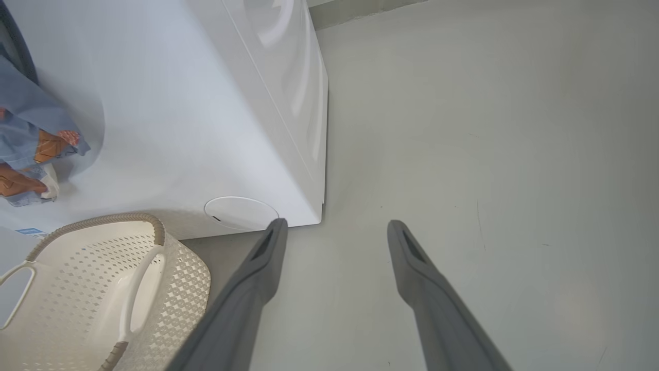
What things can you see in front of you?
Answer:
I can see a white front-loading machine with blue printed fabric hanging from its opening, a cream basket, a grey floor and my two gripper fingers.
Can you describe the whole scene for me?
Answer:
A white washing machine stands on a smooth grey floor, with blue printed fabric spilling out of its round opening. A cream woven-look plastic basket with handles sits in front of it at the lower left. The two dark fingers of my gripper reach in from the bottom, and the floor to the right is mostly bare.
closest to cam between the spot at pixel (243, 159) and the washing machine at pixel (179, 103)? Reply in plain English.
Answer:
The washing machine at pixel (179, 103) is nearer.
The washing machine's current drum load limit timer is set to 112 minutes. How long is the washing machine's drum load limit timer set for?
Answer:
The timer is set for 112 minutes.
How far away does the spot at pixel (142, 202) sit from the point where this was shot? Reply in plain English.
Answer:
The spot at pixel (142, 202) sits about 345 mm away.
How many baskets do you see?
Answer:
Just one.
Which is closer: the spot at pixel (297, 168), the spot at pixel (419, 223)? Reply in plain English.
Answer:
That would be the spot at pixel (297, 168).
